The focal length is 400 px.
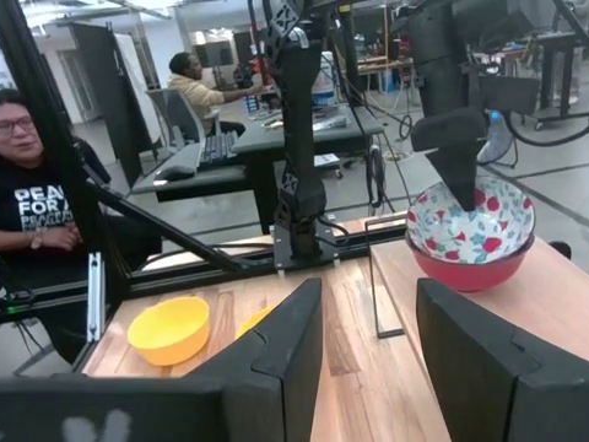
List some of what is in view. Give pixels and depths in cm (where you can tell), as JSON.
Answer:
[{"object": "seated person", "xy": [11, 161]}, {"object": "speckled bowl", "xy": [471, 240], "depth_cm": 39.2}]

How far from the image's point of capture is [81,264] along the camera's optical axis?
2.802 feet

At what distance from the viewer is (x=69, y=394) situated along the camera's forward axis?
0.038m

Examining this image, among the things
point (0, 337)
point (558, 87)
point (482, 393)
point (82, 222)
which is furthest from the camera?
point (558, 87)

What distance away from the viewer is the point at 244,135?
4.413 feet

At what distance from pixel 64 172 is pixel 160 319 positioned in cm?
28.8

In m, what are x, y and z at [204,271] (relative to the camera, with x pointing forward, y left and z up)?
(0.797, 0.173, -0.099)

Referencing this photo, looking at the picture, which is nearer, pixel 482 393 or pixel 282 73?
pixel 482 393

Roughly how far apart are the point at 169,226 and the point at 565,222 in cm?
261.1

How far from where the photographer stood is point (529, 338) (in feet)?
0.219

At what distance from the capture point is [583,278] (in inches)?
14.31

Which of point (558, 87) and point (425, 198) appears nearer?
point (425, 198)

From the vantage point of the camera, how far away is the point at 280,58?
57.1 cm

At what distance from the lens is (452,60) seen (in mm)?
367

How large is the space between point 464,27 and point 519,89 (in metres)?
0.080

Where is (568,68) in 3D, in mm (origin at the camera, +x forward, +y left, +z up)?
(3923, -2898, 1619)

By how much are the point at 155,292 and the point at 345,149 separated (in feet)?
2.201

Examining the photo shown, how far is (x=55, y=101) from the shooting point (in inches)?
25.66
